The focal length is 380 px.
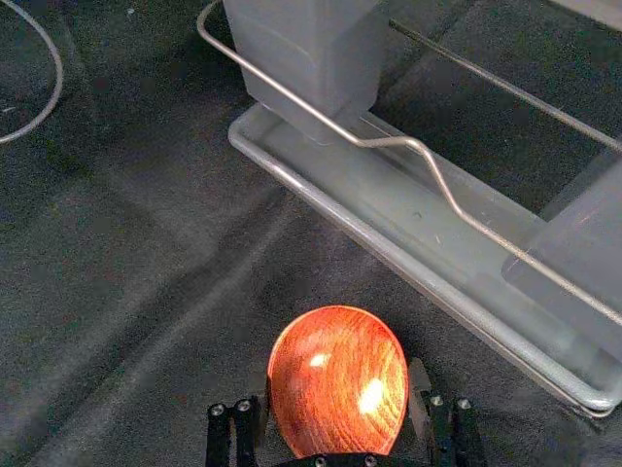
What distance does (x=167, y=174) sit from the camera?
0.765ft

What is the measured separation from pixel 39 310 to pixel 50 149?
0.346 feet

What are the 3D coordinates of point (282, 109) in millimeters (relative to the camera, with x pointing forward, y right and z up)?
(186, -14, 61)

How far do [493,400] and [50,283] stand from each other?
235 mm

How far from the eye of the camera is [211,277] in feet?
0.677

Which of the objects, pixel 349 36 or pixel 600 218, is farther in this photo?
pixel 349 36

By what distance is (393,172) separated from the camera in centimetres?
22.0

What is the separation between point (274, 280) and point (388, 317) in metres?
0.063

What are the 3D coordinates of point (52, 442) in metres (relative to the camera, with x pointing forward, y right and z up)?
(0.174, -0.118, -0.095)

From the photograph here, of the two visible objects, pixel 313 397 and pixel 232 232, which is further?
pixel 232 232

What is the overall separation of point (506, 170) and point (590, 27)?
155 mm

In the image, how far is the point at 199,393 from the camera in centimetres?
18.3

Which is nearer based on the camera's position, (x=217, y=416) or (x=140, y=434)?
(x=217, y=416)

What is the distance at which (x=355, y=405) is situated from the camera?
0.562 ft

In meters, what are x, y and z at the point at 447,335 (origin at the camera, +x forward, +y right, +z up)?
(0.192, 0.069, -0.051)

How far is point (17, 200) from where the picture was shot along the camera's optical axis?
0.745 feet

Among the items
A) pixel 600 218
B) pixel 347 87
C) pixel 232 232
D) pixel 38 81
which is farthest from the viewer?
pixel 38 81

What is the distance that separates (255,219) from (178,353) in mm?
82

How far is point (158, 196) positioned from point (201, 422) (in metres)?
0.128

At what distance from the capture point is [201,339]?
0.193 metres

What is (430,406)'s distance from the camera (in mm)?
133

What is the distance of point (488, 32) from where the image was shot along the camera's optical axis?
0.291 metres

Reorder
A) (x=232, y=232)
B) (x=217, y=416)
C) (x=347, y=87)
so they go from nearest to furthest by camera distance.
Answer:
(x=217, y=416) < (x=347, y=87) < (x=232, y=232)
